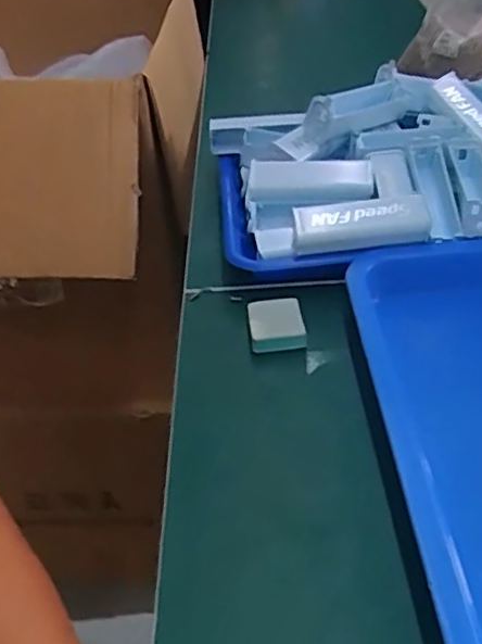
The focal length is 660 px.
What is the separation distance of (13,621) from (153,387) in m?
0.533

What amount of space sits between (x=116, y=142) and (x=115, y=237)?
0.085m

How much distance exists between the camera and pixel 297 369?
0.462 meters

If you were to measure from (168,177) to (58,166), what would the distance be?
120 mm

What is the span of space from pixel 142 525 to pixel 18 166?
61.2 cm

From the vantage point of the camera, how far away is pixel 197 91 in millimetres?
830

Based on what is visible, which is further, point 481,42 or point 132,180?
point 481,42

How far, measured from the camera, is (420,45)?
80.5 centimetres

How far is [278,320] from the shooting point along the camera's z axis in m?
0.467

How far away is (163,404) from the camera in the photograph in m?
0.838

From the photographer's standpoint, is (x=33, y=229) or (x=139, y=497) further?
(x=139, y=497)

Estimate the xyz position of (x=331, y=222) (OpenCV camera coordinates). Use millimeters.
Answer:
(70, -77, 500)

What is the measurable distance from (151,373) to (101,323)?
0.089 metres

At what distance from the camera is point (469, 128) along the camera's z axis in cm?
58.7

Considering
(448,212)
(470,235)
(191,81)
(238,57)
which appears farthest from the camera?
(238,57)

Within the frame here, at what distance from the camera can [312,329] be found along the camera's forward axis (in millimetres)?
480

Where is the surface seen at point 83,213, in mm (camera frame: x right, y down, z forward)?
(-141, -97, 597)

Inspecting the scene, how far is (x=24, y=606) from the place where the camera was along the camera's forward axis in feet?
0.957

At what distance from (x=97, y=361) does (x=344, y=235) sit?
15.88 inches

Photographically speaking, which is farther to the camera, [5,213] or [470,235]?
[5,213]

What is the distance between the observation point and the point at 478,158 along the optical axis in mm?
551

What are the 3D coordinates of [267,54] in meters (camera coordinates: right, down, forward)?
(0.055, -0.540, 1.328)

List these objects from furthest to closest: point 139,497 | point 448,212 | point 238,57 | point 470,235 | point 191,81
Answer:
point 238,57, point 139,497, point 191,81, point 448,212, point 470,235
